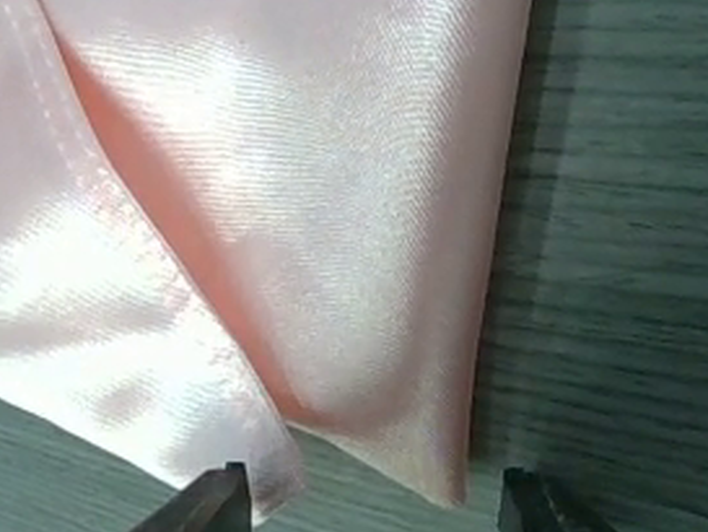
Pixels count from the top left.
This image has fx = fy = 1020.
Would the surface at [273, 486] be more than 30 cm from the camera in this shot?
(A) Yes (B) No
B

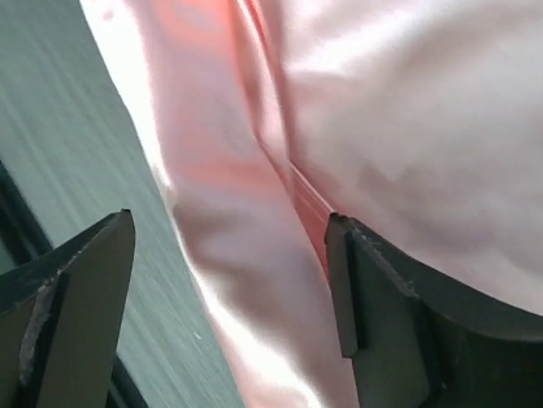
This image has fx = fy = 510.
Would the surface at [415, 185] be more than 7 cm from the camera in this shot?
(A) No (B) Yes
B

